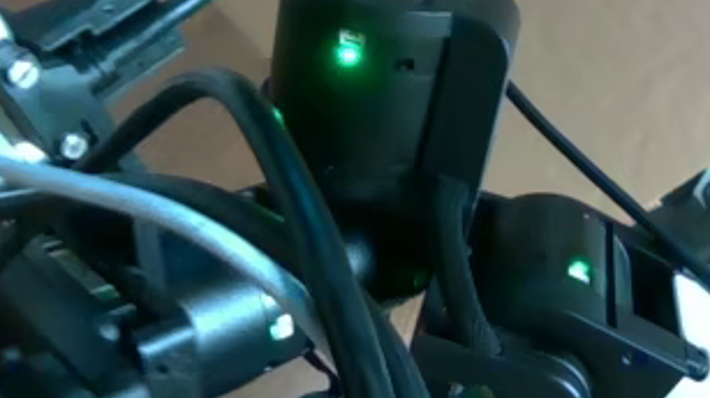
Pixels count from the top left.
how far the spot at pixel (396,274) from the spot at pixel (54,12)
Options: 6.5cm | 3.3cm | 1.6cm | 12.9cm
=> 12.9cm
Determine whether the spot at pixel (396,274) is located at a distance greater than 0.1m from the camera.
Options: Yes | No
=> Yes
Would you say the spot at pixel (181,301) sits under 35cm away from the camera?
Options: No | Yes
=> Yes
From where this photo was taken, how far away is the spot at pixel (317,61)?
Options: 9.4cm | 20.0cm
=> 20.0cm
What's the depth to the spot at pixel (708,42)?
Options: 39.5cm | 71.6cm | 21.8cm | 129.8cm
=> 71.6cm
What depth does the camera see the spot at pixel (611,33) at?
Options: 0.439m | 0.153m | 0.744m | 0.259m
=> 0.744m
